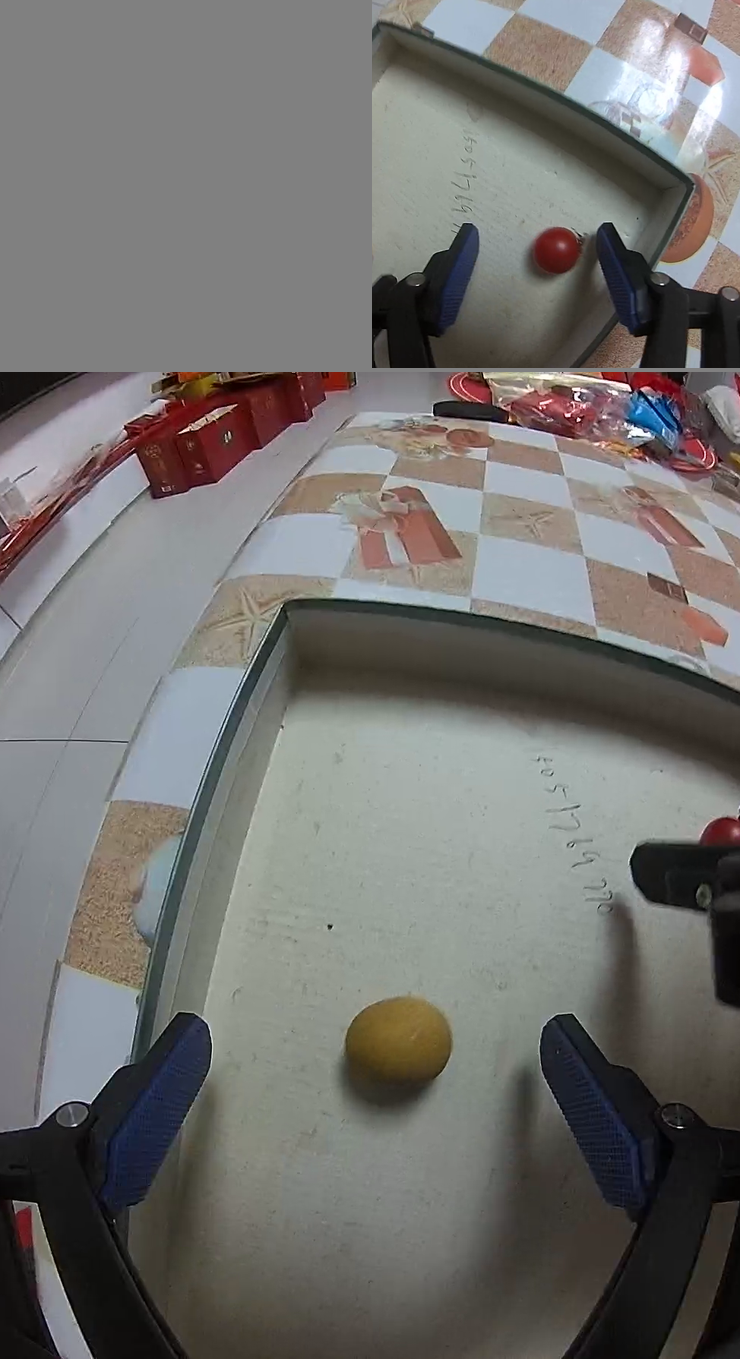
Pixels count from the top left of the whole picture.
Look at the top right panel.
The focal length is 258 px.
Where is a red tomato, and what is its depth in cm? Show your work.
Position in the image: (556, 250)
Endpoints: (532, 244), (579, 257)
Size in pixels = sqrt((579 - 532)^2 + (257 - 244)^2) = 49 px
Physical size: about 2.3 cm
Distance from the camera = focal length * physical size / size in pixels = 258 * 2.3 / 49 = 12.1 cm
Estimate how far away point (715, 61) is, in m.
0.14
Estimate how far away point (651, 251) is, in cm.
10.5
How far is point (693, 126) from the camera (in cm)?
13.4
